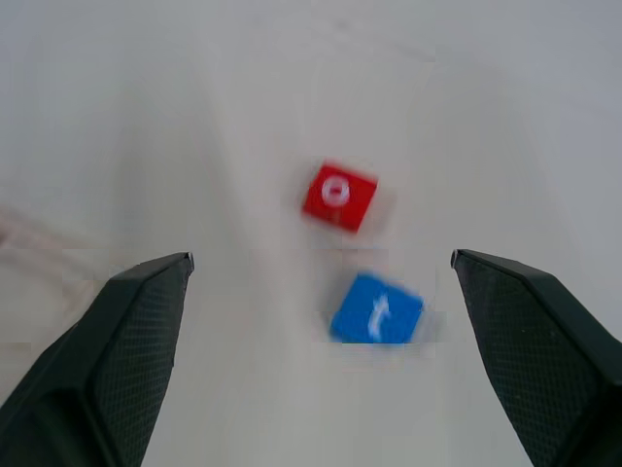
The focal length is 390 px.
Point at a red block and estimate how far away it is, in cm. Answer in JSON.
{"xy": [340, 195], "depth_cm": 20.5}
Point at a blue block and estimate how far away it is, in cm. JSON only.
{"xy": [379, 313], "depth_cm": 16.9}
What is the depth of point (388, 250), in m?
0.189
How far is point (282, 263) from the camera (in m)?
0.188
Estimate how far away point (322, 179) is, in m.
0.211
